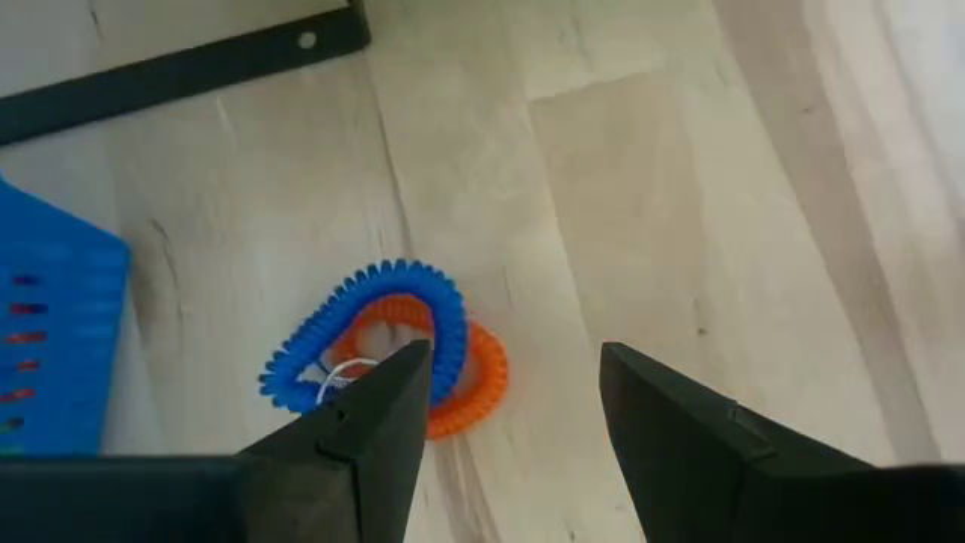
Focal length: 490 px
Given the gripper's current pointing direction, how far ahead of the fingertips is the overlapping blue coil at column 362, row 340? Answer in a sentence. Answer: Along the tool axis, the overlapping blue coil at column 362, row 340 sits beyond the tool tip by 0.039 m.
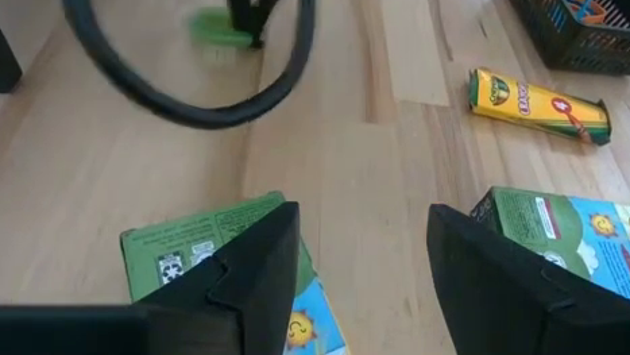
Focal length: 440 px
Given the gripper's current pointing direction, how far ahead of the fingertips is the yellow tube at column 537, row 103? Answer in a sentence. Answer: Along the tool axis, the yellow tube at column 537, row 103 sits beyond the tool tip by 0.203 m.
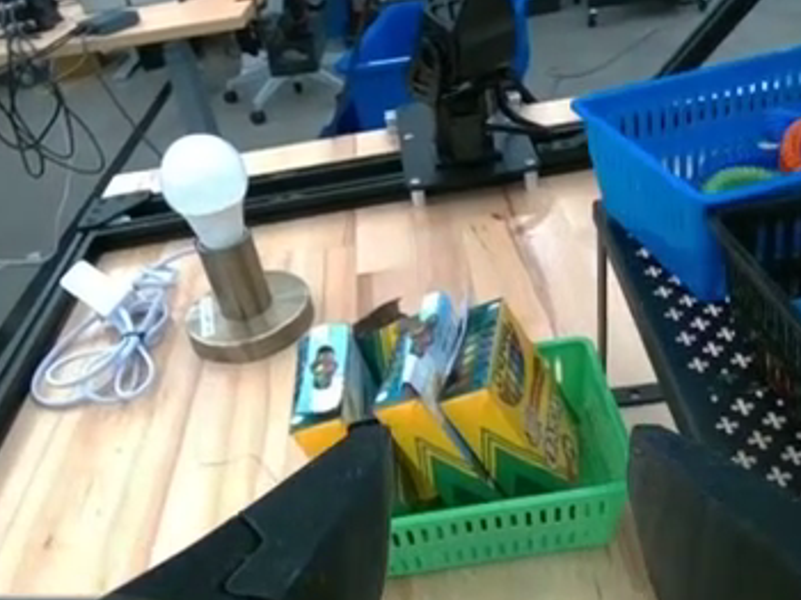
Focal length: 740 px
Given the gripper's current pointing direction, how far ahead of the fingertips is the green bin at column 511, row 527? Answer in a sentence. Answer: Along the tool axis, the green bin at column 511, row 527 sits beyond the tool tip by 0.211 m.
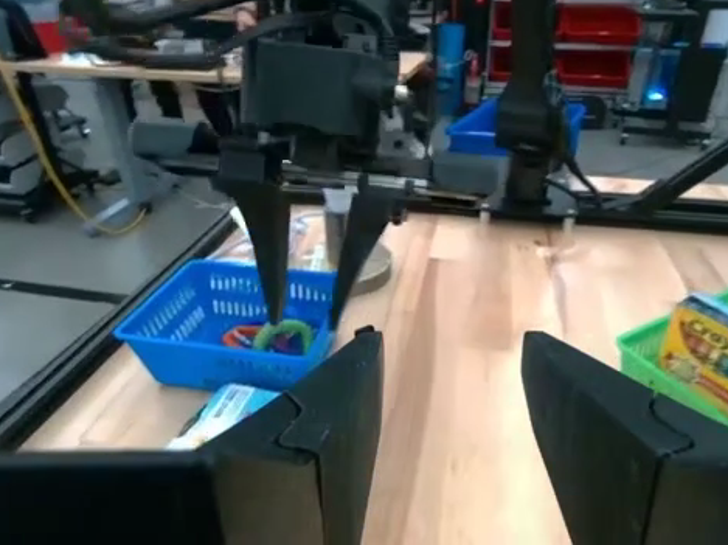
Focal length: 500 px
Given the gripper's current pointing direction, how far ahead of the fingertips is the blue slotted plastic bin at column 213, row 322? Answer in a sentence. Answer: Along the tool axis, the blue slotted plastic bin at column 213, row 322 sits beyond the tool tip by 0.322 m.
